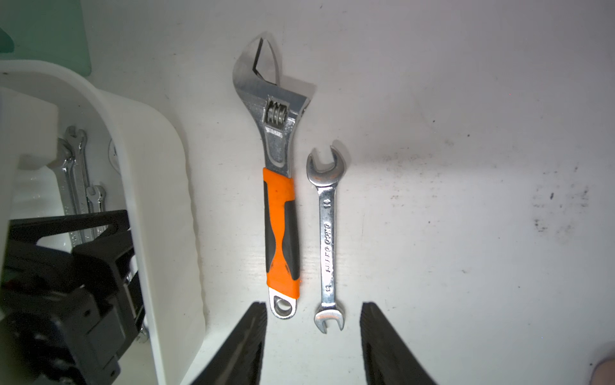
Along the gripper's pointing direction, how far is the fingertip plane from the small double-ended wrench seen at (327, 233)?
=> approximately 7.9 cm
Which way is the small double-ended wrench seen at (327, 233), left or right of the gripper jaws?
=> right
Is the orange-handled adjustable wrench seen at (279, 217) beyond where the jaws end up after a 20 cm advance along their pointing direction? Answer yes or no.
=> no
How far left or right should I steer the arm to line up with the orange-handled adjustable wrench seen at (279, 217)?
=> 2.3 cm to the left
